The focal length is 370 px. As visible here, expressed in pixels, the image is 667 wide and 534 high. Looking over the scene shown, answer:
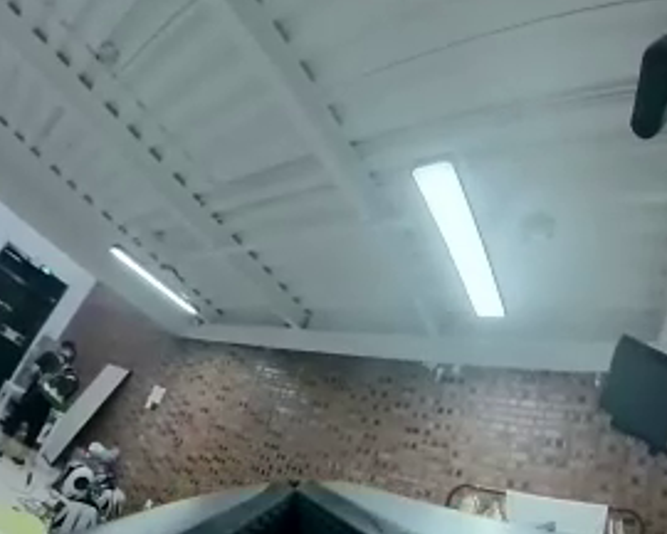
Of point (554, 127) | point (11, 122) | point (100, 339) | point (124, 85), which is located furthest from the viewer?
point (100, 339)

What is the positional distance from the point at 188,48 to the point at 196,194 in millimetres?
1325

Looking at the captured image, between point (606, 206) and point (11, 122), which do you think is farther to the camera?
point (11, 122)

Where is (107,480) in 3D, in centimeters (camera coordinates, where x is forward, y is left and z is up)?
(342.6, 255.7, -245.6)

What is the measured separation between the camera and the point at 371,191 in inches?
90.46

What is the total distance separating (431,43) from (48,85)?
8.248 feet

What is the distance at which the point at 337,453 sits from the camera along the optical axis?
2862mm

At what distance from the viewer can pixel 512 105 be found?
166.5 cm

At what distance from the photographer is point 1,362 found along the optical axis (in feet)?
22.114

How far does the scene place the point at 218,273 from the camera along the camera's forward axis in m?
3.963

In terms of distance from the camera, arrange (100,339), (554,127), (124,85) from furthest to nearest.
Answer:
(100,339) > (124,85) > (554,127)

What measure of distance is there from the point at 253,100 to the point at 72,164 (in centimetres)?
238.9

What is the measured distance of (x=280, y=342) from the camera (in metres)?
4.026

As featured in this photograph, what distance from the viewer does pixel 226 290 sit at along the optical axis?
4260 millimetres

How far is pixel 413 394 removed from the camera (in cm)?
290.7

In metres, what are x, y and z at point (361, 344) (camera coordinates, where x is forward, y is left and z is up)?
(3.474, -0.274, -0.729)

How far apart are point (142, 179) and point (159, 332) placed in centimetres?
349.7

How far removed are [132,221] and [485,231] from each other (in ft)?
11.408

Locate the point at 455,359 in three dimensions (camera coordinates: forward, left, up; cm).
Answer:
(290.4, -98.5, -72.9)

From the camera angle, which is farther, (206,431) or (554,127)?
(206,431)

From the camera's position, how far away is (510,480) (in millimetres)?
2143

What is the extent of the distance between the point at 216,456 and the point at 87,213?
305.2 cm

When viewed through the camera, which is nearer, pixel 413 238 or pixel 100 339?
pixel 413 238
